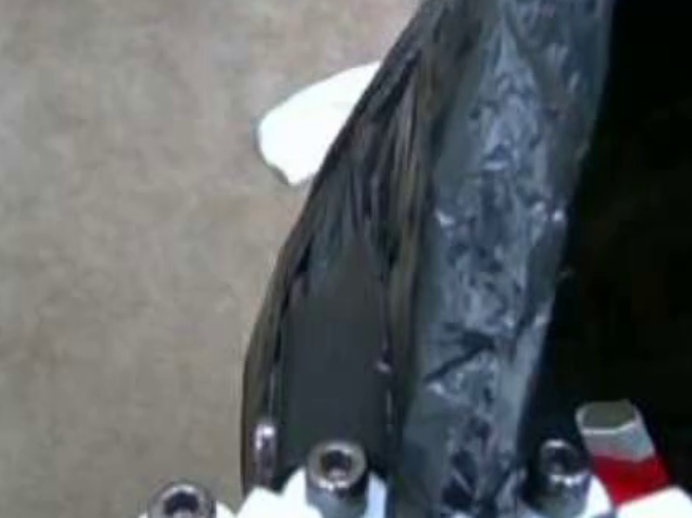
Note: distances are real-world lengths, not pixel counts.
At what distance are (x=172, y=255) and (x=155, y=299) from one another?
35 millimetres

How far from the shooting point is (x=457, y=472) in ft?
0.300

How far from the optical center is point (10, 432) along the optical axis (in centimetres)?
51.7

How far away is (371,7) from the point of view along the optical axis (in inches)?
32.91

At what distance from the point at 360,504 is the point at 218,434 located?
48.0 cm

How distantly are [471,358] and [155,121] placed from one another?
61.5 cm

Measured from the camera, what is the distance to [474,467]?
9.1 cm

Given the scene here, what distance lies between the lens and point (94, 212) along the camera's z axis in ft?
2.019

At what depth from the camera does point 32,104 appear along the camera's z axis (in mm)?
642

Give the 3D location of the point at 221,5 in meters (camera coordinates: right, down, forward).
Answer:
(-0.121, -0.187, 0.766)

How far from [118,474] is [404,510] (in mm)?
471

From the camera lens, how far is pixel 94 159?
2.090 ft

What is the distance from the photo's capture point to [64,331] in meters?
0.562

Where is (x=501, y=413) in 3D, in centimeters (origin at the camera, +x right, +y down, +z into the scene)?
(1.9, 1.4, 9.3)

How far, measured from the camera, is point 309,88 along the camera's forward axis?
2.437 feet

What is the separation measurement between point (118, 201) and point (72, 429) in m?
0.156

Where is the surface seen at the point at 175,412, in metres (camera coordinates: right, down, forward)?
(-0.123, 0.083, 0.561)
